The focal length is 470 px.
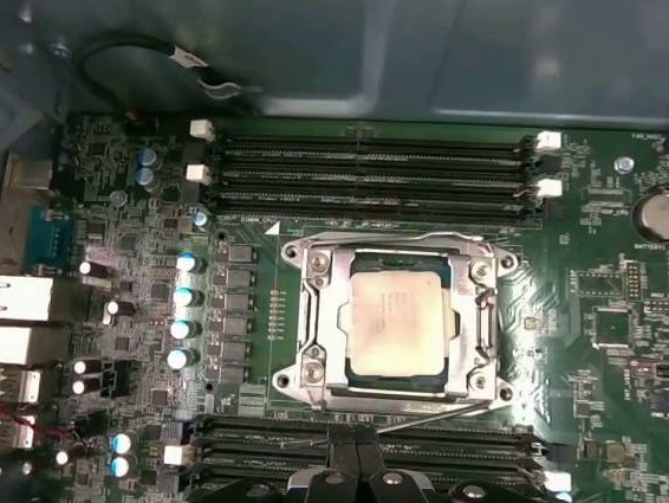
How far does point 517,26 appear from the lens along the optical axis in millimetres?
151

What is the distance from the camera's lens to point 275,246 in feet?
0.68

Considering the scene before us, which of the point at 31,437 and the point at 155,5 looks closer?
the point at 155,5

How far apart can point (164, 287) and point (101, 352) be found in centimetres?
4.0

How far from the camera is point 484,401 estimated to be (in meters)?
0.19

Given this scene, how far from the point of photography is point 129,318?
0.20m

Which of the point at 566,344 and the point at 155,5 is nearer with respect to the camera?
the point at 155,5

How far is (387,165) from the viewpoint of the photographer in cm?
21.1

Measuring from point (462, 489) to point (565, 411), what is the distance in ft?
0.36

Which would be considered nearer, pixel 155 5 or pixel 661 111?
pixel 155 5

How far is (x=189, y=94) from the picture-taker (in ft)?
0.67

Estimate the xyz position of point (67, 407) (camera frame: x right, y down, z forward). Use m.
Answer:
(-0.115, 0.067, 0.197)

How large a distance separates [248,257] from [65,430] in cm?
9.9

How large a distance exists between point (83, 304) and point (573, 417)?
0.22m

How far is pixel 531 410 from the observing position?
19.5 centimetres

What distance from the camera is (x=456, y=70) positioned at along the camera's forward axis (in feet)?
0.58

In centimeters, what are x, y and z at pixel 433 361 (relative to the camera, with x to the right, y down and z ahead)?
(4.0, 4.5, 19.1)
